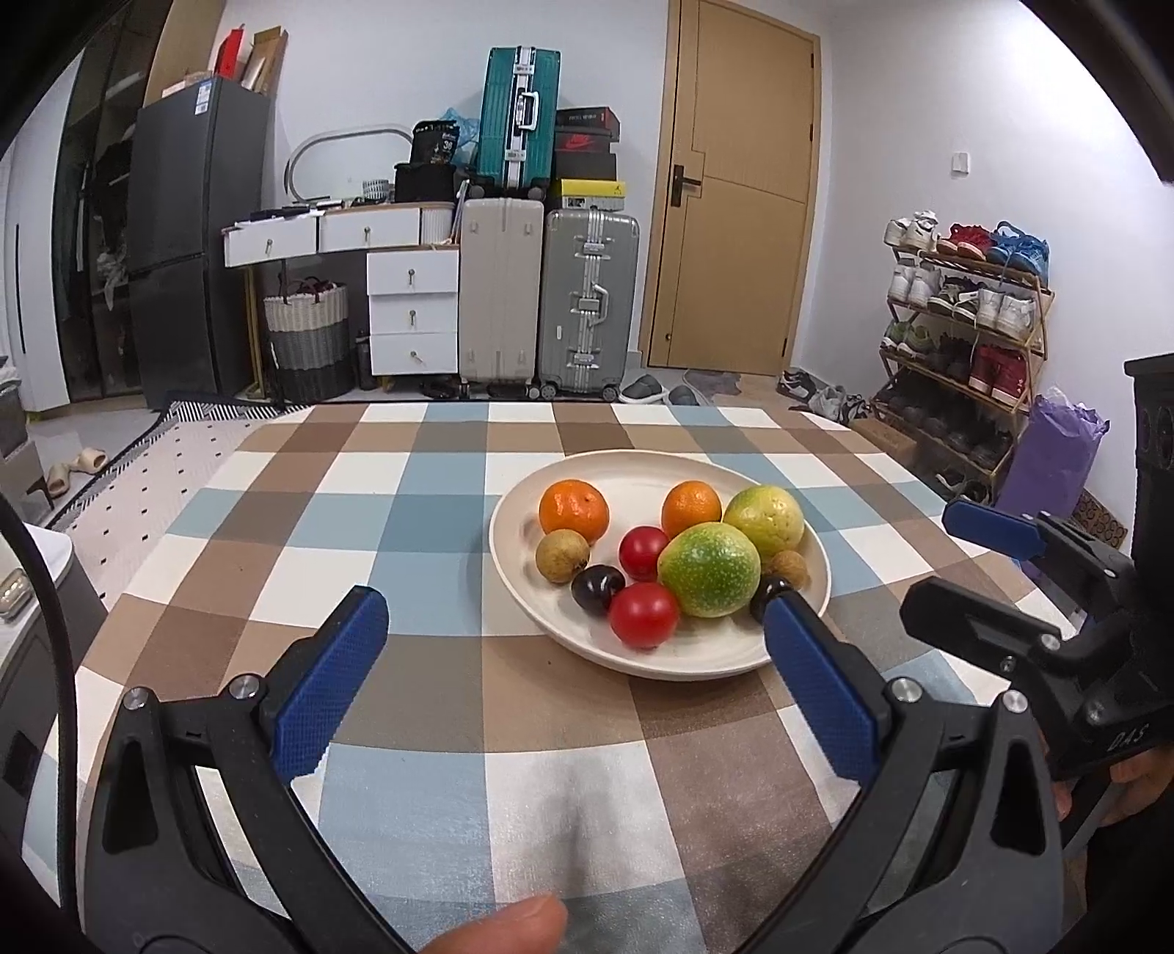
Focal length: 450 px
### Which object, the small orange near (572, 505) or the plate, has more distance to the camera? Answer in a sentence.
In terms of distance to the camera, between the small orange near (572, 505) and the plate the larger belongs to the plate.

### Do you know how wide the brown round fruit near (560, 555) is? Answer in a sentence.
The physical width of the brown round fruit near (560, 555) comes out to 1.4 inches.

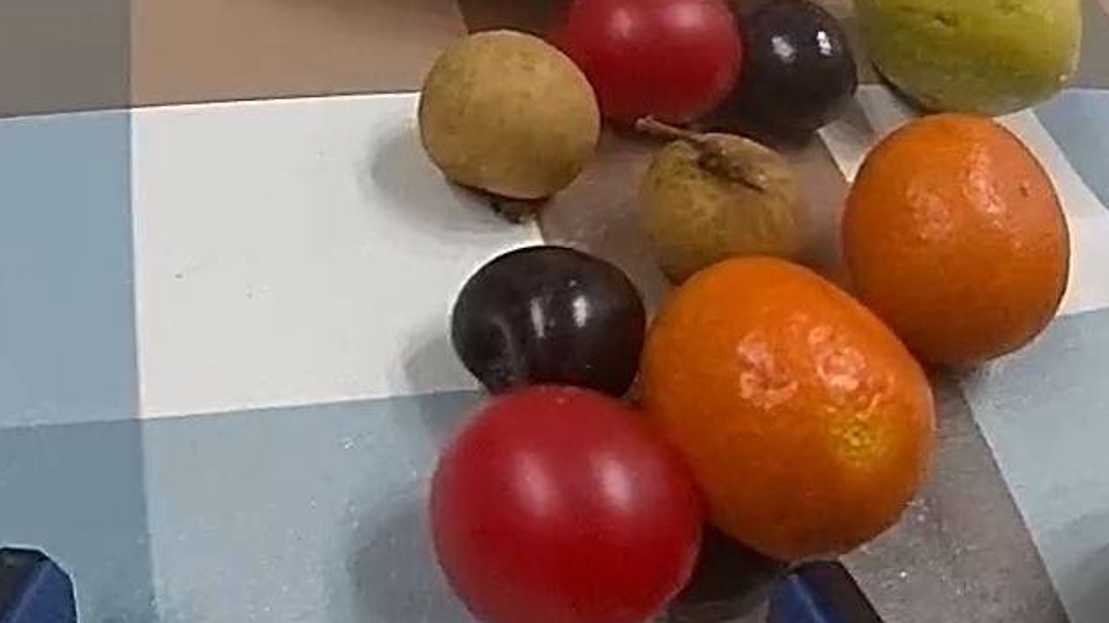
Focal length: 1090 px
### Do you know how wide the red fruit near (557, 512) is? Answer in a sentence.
The physical width of the red fruit near (557, 512) comes out to 1.4 inches.

